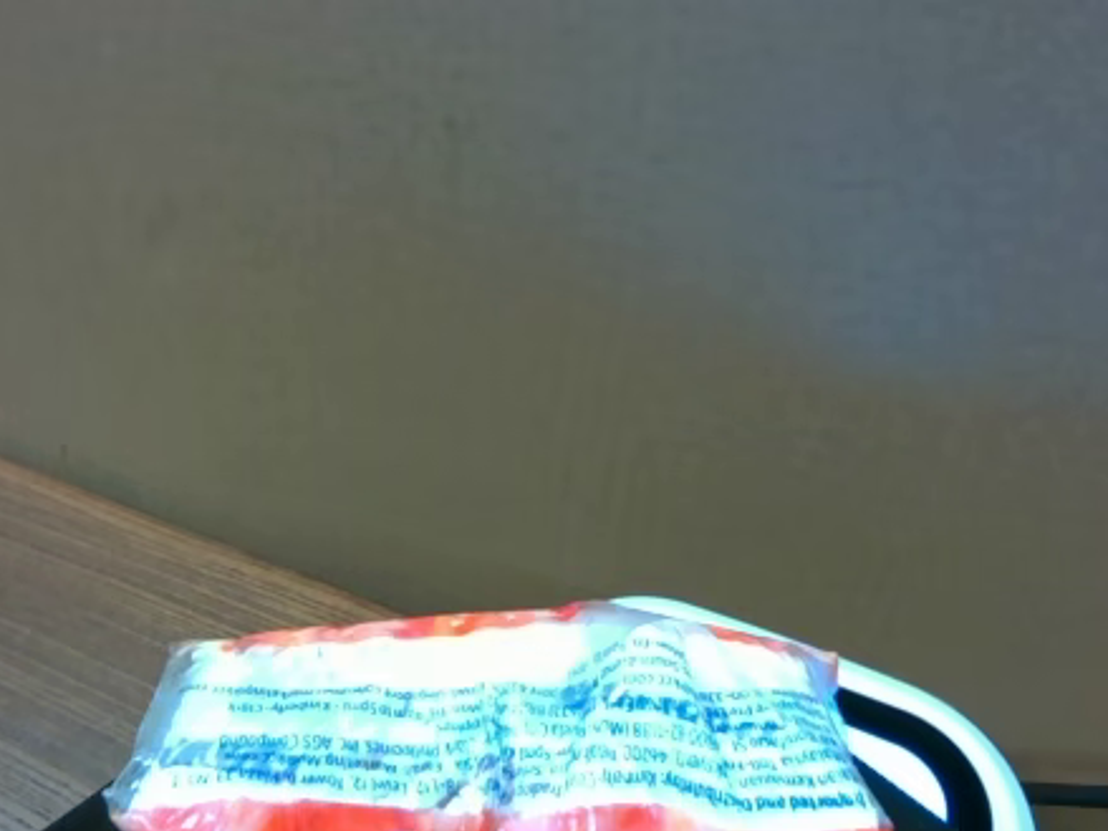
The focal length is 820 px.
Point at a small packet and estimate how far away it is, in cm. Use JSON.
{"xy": [495, 761], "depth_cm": 6.3}
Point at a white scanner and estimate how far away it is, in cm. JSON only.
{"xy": [945, 736], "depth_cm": 15.5}
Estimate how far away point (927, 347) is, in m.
0.17
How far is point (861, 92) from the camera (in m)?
0.16
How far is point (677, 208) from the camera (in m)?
0.18
